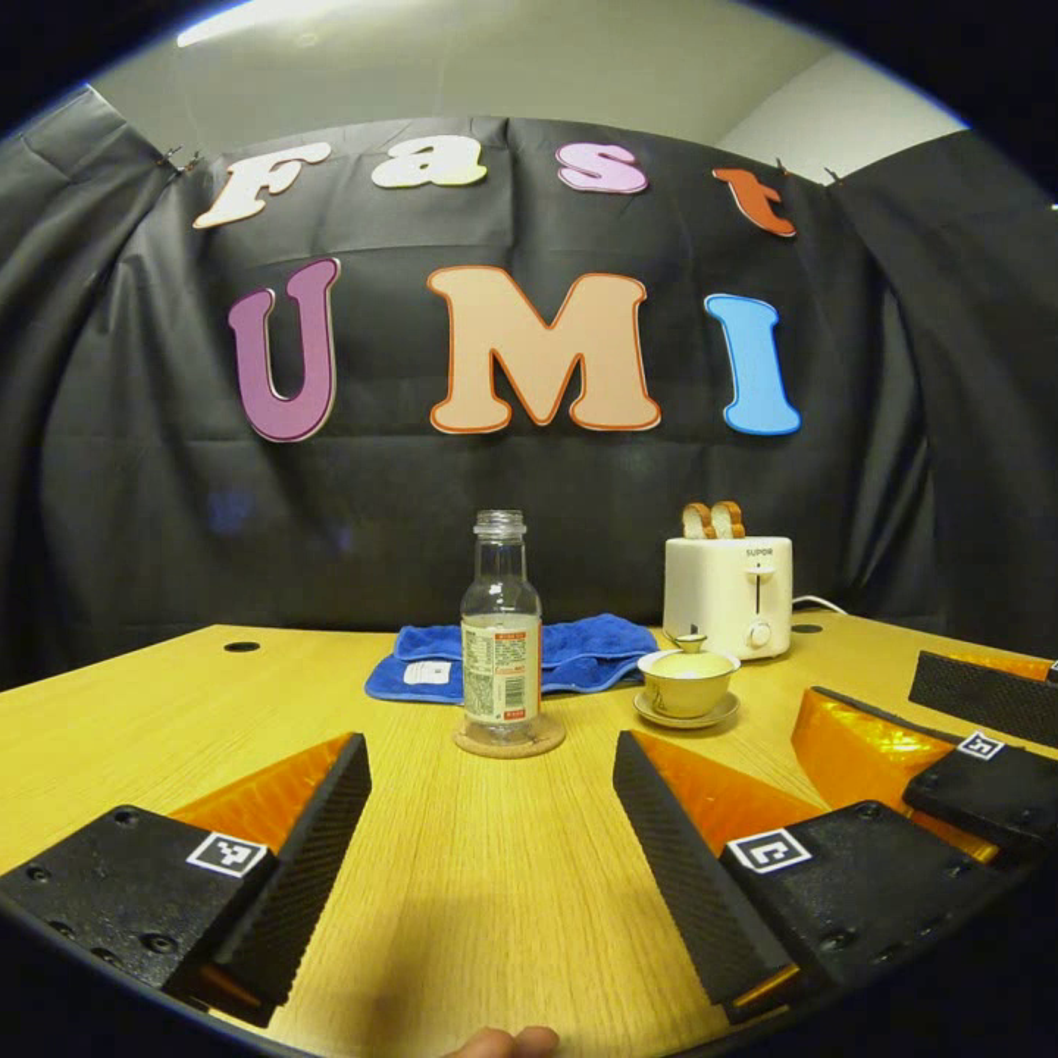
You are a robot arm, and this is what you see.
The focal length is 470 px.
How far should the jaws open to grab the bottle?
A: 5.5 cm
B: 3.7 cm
A: 5.5 cm
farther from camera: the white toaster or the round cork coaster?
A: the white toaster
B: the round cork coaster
A: the white toaster
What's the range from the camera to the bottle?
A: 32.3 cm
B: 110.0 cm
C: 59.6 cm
A: 32.3 cm
